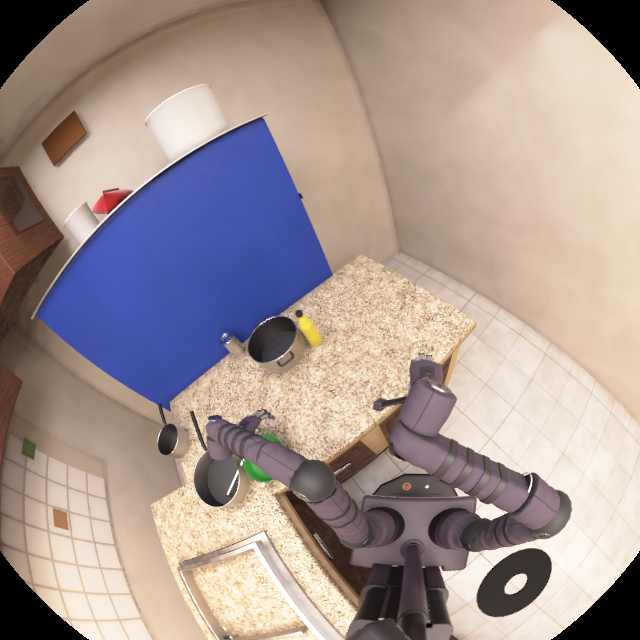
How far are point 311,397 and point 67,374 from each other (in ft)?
7.159

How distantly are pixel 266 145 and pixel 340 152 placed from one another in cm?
117.3

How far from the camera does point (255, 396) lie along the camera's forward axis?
3.435 feet

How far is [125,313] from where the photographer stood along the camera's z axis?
0.831 m

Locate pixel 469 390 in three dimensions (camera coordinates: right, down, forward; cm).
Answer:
(112.5, 53.1, 149.3)

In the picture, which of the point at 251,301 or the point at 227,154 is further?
the point at 251,301

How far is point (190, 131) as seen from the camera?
61.3 cm

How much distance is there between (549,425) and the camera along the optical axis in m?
1.034

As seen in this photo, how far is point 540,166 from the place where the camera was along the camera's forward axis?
29.25 inches

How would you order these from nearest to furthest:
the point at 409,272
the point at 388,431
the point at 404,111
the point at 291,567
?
the point at 291,567, the point at 388,431, the point at 404,111, the point at 409,272

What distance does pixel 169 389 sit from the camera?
1167 millimetres

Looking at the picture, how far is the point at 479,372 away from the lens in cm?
154.0

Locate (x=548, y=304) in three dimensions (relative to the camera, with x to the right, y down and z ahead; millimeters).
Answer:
(1791, -121, 1250)

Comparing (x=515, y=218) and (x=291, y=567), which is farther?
(x=515, y=218)

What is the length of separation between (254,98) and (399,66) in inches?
41.98

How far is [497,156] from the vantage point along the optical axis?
3.151 ft

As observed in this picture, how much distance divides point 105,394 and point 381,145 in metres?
3.525

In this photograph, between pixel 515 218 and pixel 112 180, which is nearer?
pixel 112 180

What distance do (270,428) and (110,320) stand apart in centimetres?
89.0

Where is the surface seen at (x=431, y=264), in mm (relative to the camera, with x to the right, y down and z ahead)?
(1214, -604, 2350)

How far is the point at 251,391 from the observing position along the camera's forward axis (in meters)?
1.072

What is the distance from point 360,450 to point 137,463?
6.493ft

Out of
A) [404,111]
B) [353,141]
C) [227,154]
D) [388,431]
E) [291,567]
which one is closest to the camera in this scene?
[291,567]
